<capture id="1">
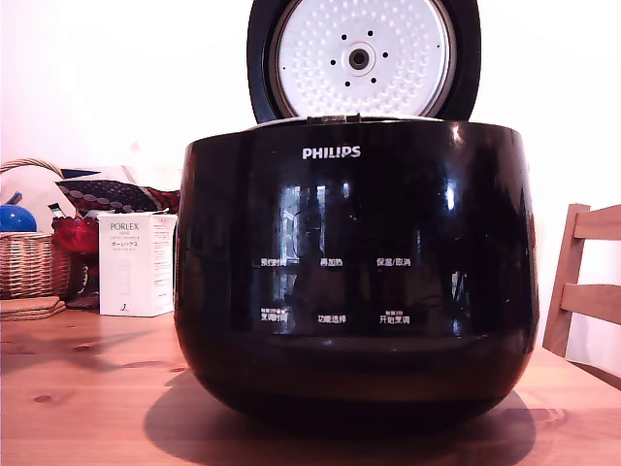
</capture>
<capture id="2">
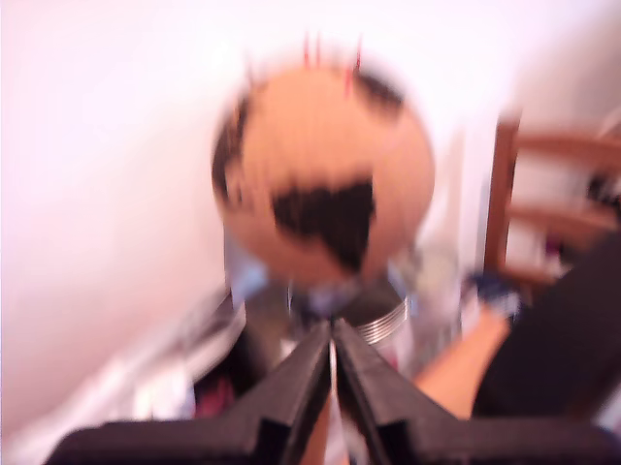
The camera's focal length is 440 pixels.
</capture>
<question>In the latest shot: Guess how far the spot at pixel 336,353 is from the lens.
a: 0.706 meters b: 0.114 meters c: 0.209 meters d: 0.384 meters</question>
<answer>b</answer>
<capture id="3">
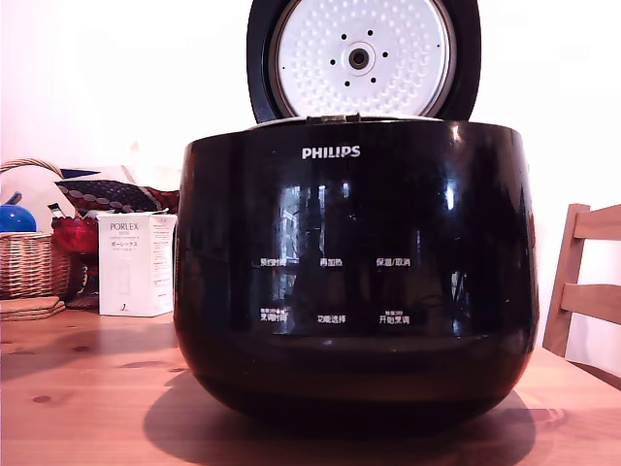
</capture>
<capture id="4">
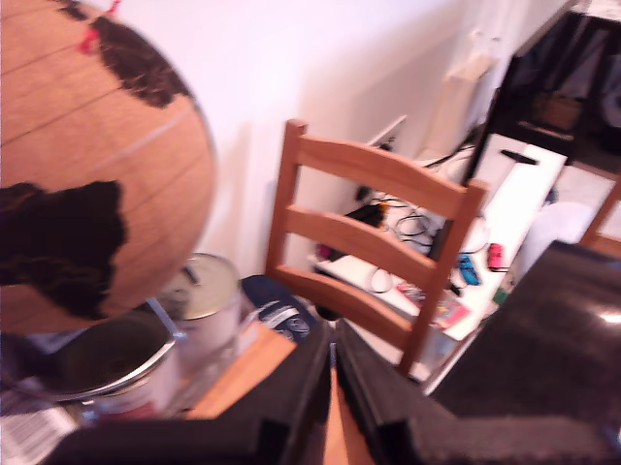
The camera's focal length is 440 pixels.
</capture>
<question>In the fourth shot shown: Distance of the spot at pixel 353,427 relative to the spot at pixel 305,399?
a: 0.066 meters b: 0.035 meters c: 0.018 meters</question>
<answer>c</answer>
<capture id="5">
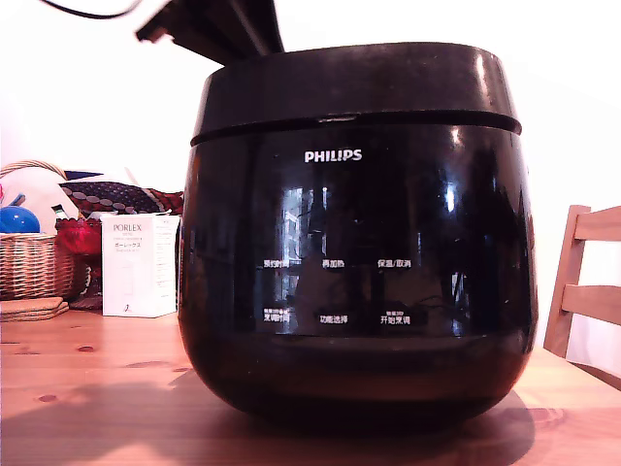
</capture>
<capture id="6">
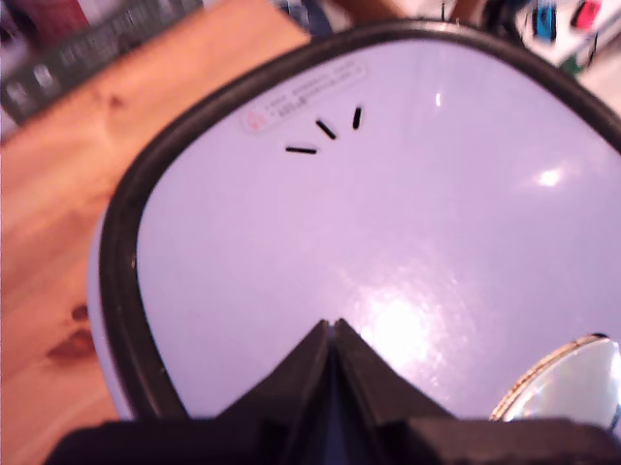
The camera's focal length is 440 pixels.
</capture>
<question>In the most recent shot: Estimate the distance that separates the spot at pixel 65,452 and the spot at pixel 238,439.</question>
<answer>0.022 meters</answer>
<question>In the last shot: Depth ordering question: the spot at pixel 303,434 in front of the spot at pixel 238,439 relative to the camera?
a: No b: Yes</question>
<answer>a</answer>
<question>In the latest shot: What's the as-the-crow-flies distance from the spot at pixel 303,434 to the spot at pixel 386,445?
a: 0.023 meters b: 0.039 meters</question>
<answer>a</answer>
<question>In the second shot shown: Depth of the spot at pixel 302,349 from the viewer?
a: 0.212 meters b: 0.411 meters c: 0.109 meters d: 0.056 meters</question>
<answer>c</answer>
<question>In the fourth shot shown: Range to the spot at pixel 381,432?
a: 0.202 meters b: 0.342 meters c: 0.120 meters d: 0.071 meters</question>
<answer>d</answer>
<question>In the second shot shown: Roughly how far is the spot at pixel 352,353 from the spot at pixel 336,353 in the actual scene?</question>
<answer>0.009 meters</answer>
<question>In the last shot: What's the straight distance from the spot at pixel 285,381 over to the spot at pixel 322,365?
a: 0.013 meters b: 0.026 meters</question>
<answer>a</answer>
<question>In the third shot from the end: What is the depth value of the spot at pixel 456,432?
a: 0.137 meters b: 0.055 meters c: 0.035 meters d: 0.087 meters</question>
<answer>b</answer>
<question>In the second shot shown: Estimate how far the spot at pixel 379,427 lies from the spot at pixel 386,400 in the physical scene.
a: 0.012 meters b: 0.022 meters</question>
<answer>a</answer>
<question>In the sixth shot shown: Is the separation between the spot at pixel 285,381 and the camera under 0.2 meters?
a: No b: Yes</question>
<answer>b</answer>
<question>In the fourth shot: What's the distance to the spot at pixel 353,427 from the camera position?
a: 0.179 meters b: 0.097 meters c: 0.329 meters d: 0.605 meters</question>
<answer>b</answer>
